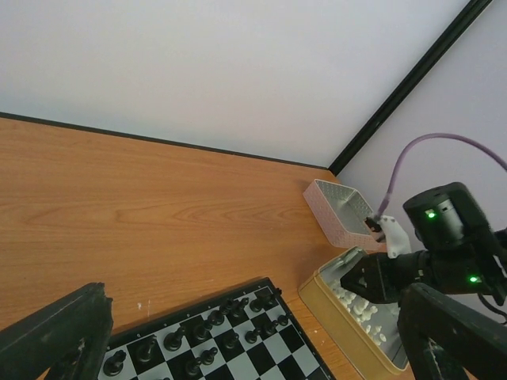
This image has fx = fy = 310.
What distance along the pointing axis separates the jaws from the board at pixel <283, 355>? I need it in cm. Roughly 20.1cm ahead of the tips.
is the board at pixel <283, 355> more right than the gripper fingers yes
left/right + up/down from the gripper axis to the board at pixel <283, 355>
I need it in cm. The gripper should go 3.9cm to the right and 28.8cm down.
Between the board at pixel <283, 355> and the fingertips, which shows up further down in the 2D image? The board at pixel <283, 355> is further down in the 2D image.
